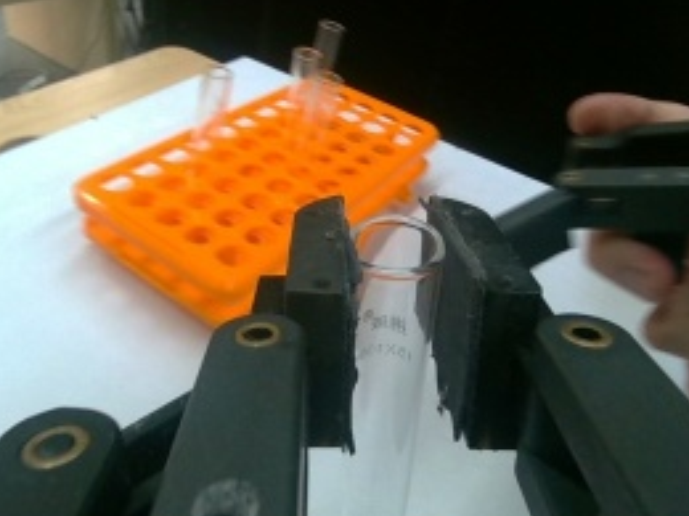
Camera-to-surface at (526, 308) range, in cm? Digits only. 7.9
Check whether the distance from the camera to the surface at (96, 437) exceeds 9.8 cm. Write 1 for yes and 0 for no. 0
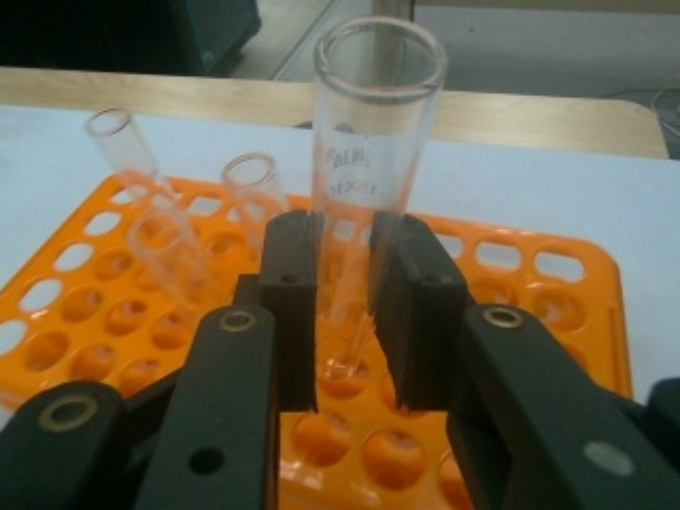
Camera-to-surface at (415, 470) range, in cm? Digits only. 13.6
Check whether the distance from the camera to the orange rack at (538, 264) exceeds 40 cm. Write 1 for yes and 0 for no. 0
